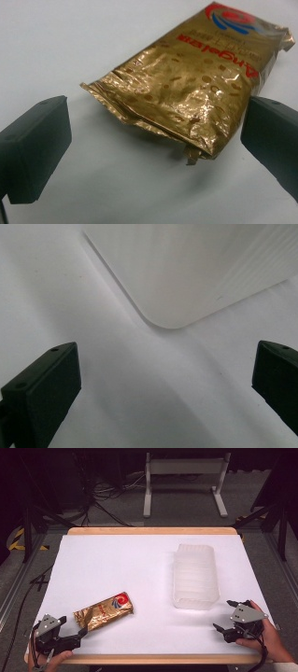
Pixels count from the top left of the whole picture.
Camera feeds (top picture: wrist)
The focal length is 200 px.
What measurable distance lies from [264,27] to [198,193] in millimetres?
143

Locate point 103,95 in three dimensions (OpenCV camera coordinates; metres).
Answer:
(-0.026, -0.009, 0.114)

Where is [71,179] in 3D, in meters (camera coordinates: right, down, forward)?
(-0.042, 0.037, 0.109)

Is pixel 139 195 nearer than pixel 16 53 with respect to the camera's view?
Yes

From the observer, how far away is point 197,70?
12.9 cm

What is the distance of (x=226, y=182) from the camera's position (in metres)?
0.124

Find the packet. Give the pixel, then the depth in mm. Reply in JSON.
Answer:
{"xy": [196, 88], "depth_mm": 121}

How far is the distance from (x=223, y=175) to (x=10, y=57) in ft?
0.567

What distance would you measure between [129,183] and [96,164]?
2.2cm

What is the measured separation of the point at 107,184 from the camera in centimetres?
11.1

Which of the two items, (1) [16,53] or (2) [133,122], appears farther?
(1) [16,53]

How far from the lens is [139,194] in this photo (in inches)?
4.37

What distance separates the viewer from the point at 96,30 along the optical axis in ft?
0.599

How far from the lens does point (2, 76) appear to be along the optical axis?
0.454 ft

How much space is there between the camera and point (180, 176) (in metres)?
0.120

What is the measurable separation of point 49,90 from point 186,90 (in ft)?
0.308

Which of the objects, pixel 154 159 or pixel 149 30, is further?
pixel 149 30

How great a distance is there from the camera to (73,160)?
0.115 m
